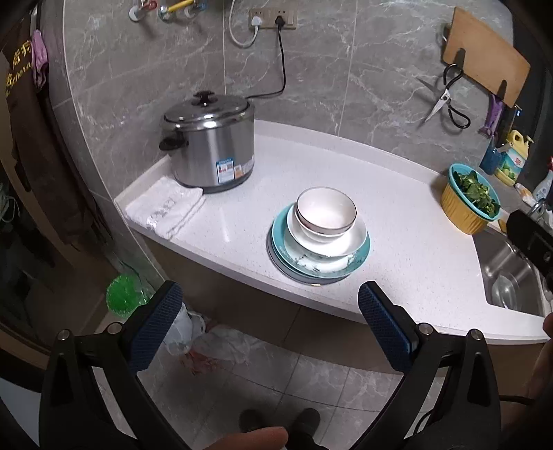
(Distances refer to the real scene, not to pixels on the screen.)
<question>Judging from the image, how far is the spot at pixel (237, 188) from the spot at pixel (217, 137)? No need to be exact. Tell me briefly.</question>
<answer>Approximately 17 centimetres.</answer>
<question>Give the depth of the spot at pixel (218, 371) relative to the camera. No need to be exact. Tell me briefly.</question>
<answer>Depth: 89 centimetres.</answer>
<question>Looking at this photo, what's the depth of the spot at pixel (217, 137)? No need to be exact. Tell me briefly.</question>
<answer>Roughly 44 centimetres from the viewpoint.</answer>
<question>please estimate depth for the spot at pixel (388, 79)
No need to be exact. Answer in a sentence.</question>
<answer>The camera is 49 centimetres from the spot at pixel (388, 79).</answer>
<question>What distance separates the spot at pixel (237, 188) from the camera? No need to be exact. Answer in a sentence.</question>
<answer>That's 57 centimetres.</answer>
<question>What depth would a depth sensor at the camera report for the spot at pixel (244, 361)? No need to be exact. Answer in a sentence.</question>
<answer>The spot at pixel (244, 361) sits about 94 centimetres away.</answer>
